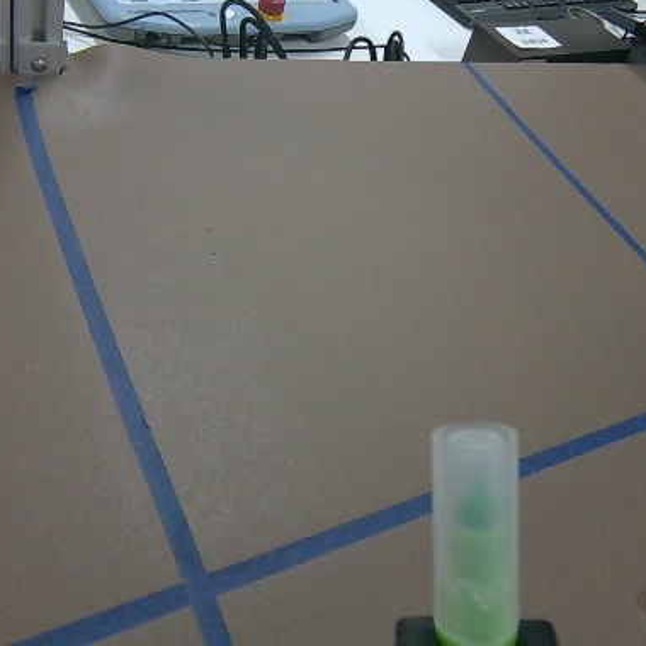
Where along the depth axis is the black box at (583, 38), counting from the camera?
1028 millimeters
